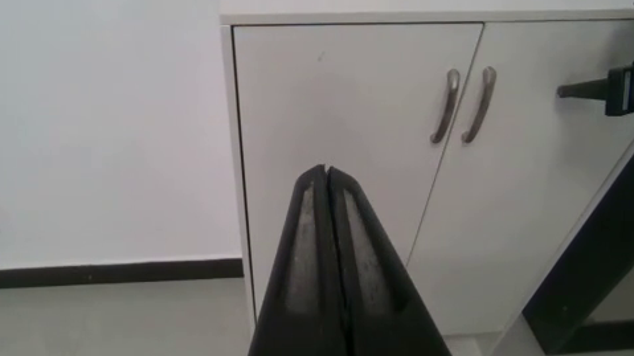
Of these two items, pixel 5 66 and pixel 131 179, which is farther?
pixel 131 179

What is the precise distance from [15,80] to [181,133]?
0.900ft

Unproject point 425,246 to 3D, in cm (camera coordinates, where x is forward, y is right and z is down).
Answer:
(66.5, 16.2, 10.4)

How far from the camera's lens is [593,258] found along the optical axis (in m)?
0.830

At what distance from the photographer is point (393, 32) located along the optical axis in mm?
425

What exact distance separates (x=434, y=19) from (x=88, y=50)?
20.95 inches

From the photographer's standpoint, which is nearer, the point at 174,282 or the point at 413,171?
the point at 413,171

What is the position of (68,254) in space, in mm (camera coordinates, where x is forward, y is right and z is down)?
(961, -573, 176)

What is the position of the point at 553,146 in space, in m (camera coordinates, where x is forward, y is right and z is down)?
(0.557, 0.291, -0.038)

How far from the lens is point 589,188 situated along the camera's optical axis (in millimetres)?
618

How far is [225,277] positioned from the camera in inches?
41.88

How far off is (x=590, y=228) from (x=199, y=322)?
2.716ft

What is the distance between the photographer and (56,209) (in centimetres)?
87.0

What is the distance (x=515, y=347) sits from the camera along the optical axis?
1.025 m

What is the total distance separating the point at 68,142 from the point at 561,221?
0.830 m

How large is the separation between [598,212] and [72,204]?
1012mm

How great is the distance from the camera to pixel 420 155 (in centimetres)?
53.7

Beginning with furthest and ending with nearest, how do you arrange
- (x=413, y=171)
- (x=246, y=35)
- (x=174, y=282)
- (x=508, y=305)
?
(x=174, y=282) > (x=508, y=305) > (x=413, y=171) > (x=246, y=35)

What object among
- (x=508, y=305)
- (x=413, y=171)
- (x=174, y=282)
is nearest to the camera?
(x=413, y=171)

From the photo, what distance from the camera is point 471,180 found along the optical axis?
58.0 cm

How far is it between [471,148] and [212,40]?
1.375 feet

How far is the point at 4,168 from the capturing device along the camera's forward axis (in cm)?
78.8

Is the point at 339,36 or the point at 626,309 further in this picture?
the point at 626,309
